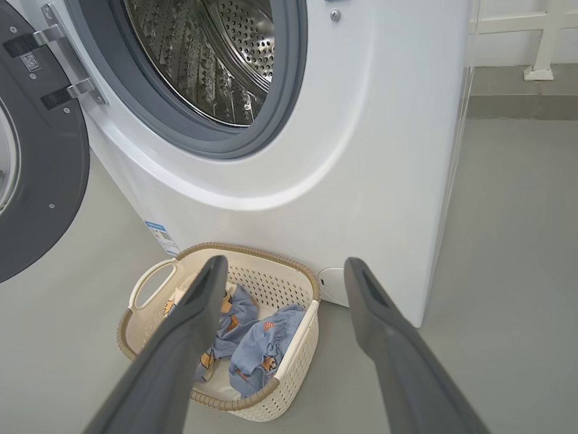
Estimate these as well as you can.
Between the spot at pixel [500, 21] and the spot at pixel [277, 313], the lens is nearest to the spot at pixel [277, 313].
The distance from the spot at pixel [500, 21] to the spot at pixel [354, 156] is 80.6 cm.
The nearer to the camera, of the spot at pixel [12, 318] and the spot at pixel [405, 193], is the spot at pixel [405, 193].
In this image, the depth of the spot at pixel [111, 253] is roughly 77.0 cm.
